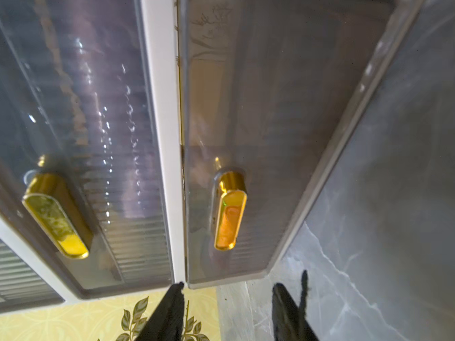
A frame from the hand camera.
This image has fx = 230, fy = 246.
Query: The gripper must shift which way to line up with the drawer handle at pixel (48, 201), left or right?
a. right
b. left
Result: b
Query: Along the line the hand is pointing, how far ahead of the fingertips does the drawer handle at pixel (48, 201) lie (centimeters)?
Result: 1.3 centimeters
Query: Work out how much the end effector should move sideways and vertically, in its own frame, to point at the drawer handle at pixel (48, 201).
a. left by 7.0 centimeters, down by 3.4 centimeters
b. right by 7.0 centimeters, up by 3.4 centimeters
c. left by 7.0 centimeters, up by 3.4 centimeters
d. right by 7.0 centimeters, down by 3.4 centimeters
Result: c
